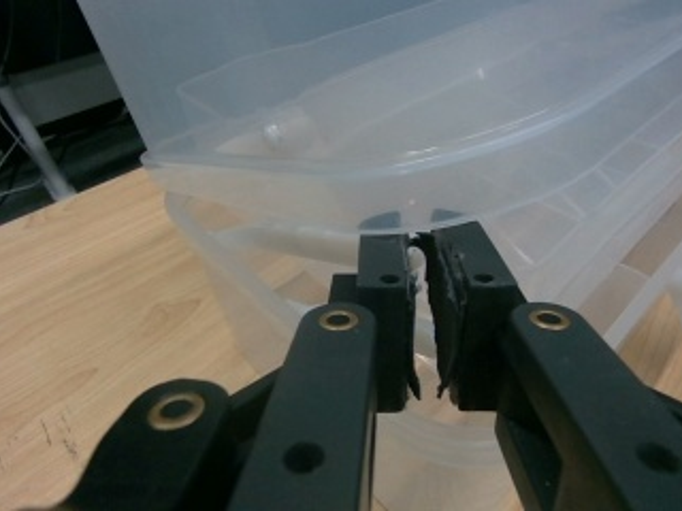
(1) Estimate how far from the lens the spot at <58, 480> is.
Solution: 0.22m
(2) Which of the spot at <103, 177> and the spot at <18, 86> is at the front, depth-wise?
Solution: The spot at <18, 86>
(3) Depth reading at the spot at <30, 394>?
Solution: 0.26m
